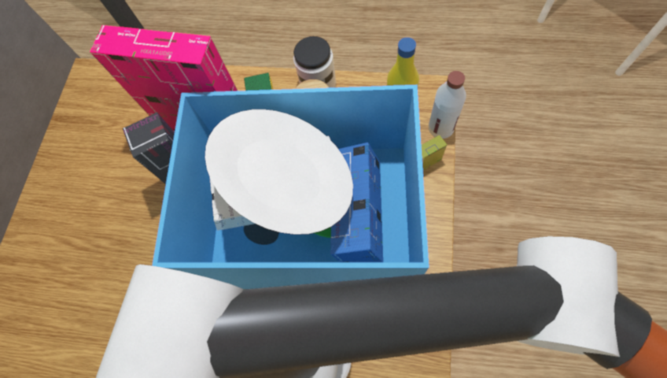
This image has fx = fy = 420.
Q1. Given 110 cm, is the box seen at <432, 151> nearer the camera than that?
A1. yes

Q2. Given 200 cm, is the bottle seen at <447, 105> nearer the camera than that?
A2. yes

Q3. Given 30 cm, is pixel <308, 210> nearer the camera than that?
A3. no

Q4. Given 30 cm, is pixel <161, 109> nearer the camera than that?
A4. no

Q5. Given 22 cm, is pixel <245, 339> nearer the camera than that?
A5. no

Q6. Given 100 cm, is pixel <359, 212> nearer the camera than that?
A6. yes

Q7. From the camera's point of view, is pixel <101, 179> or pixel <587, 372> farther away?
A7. pixel <587, 372>

